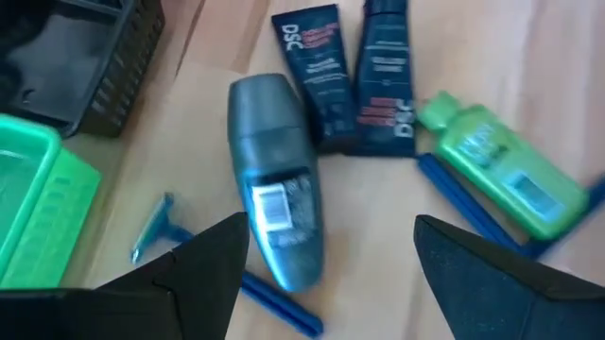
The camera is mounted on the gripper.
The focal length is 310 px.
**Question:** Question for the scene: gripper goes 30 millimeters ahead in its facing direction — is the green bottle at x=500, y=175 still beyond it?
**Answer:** yes

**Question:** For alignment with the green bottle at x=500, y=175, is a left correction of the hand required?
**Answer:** no

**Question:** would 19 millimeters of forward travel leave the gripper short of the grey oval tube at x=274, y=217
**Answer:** yes

